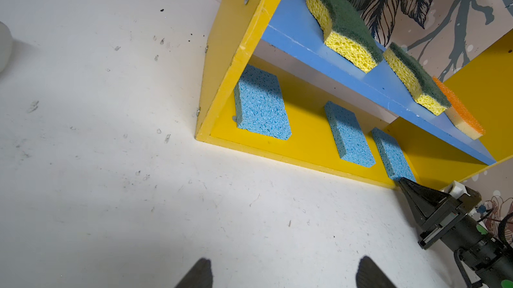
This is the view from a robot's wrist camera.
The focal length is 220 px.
Does the wavy sponge at pixel (347, 37) lie closer than 10 cm to the tips of the claw? True or false?
Answer: False
Should the TCP slide left or right to align with the orange-topped sponge at pixel (464, 121)?
Answer: right
Please estimate the fingertips' distance from the thin light blue sponge at pixel (395, 163). In centimeters, please.
Answer: 41.7
What is the projected distance from the fingertips to the orange-topped sponge at pixel (464, 121) along the approach direction in centimeters?
Answer: 26.8
